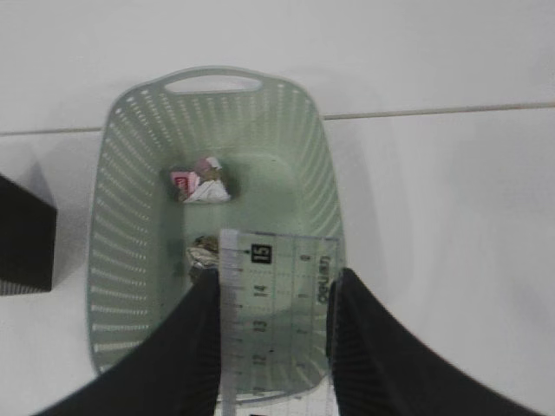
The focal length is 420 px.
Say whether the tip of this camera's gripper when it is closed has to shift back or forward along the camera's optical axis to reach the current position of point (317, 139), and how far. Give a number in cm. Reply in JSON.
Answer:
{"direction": "forward", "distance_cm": 18.2}

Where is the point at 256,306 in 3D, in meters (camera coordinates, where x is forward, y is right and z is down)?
(0.106, -0.006, 0.028)

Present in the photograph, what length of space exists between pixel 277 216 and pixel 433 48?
23.1cm

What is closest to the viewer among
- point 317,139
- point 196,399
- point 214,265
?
point 196,399

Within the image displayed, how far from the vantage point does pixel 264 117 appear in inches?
13.39

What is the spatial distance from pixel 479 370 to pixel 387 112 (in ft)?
0.746

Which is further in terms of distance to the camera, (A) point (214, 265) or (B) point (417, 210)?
(B) point (417, 210)

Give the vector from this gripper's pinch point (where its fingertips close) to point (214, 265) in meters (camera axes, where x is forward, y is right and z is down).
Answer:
(0.210, -0.049, 0.032)

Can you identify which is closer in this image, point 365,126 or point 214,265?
point 214,265

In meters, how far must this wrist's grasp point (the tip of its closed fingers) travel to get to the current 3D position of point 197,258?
0.212

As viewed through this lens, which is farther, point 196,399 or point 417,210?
point 417,210

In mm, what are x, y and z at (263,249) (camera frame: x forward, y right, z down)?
(101, -4, 14)

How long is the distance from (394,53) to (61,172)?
0.329 meters

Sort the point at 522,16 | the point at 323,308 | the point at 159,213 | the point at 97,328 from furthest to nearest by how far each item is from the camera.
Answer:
the point at 522,16
the point at 159,213
the point at 97,328
the point at 323,308

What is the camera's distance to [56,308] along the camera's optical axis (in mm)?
335

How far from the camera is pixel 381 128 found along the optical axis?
1.283 feet

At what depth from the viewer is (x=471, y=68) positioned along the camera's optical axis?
1.352 feet

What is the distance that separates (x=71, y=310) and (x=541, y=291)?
372mm

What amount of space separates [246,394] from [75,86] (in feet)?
1.248

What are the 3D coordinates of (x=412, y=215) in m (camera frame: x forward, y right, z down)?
(0.364, 0.113, 0.020)

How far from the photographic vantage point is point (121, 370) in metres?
0.072

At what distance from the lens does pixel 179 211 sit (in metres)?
0.358

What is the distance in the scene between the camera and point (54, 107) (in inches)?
15.78

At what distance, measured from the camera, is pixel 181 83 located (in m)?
0.311

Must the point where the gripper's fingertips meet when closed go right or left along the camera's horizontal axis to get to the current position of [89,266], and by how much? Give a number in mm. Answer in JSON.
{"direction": "left", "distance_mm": 111}

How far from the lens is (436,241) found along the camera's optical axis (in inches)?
14.00

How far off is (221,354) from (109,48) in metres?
0.399
